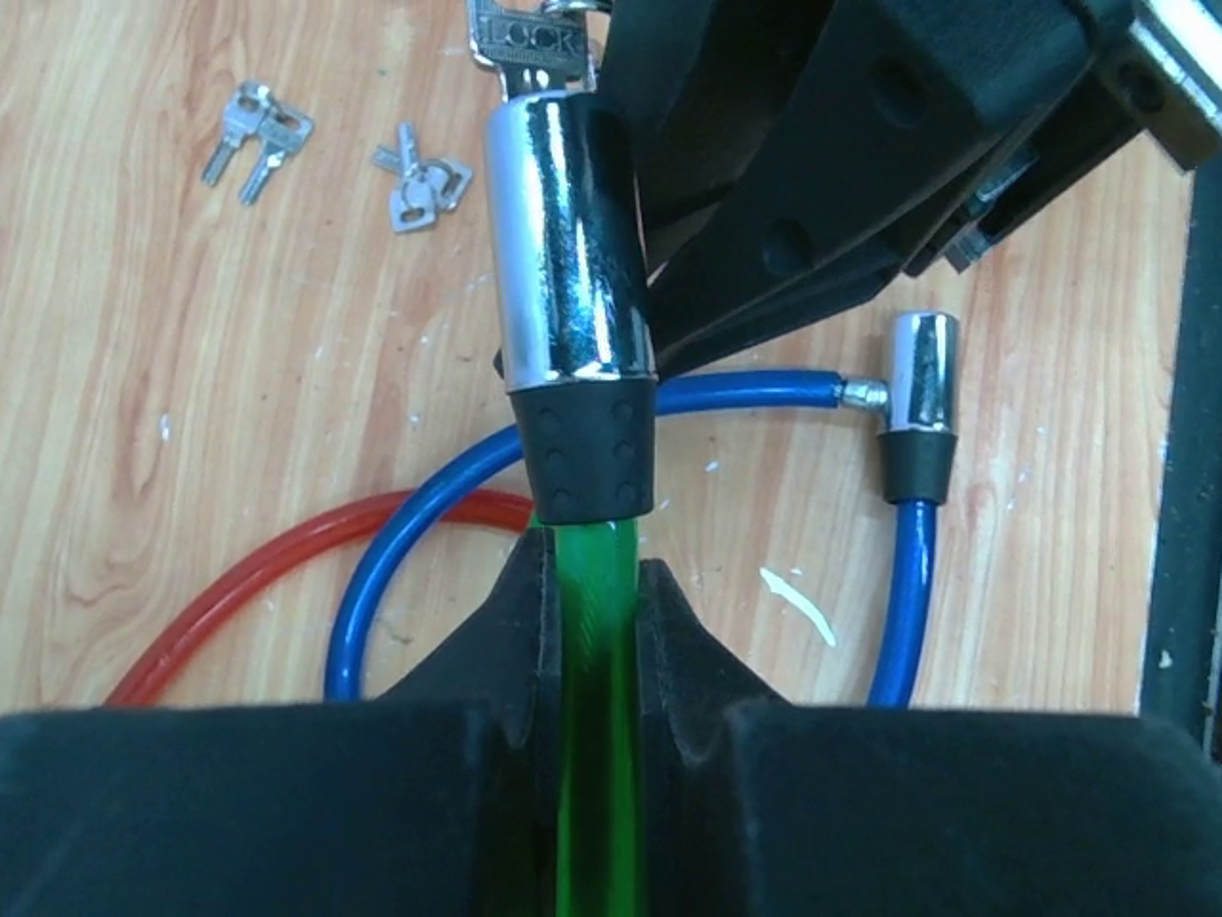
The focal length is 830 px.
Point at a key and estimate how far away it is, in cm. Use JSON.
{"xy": [249, 106], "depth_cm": 31.9}
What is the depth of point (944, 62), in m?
0.08
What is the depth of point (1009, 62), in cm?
7.6
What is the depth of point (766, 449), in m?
0.28
